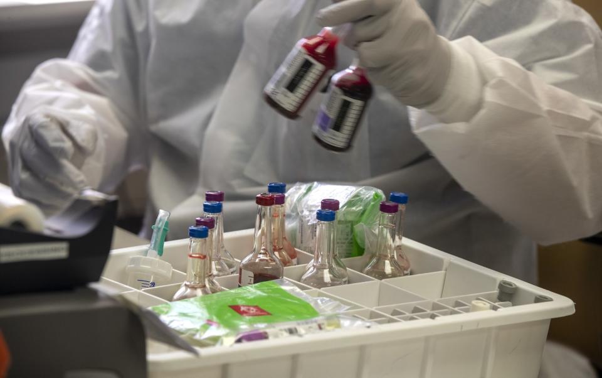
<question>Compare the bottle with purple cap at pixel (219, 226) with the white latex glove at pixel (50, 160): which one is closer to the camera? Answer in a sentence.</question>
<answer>Out of the bottle with purple cap at pixel (219, 226) and the white latex glove at pixel (50, 160), closest to the camera is the bottle with purple cap.</answer>
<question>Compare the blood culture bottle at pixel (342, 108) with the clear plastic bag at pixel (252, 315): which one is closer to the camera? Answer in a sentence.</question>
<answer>Out of the blood culture bottle at pixel (342, 108) and the clear plastic bag at pixel (252, 315), closest to the camera is the clear plastic bag.</answer>
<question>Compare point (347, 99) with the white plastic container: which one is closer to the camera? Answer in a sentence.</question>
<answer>Out of point (347, 99) and the white plastic container, closest to the camera is the white plastic container.</answer>
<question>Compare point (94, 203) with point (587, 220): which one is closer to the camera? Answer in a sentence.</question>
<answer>Out of point (94, 203) and point (587, 220), closest to the camera is point (94, 203).</answer>
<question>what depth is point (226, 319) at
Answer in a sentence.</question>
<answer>The distance between the camera and point (226, 319) comes out to 0.875 metres.</answer>
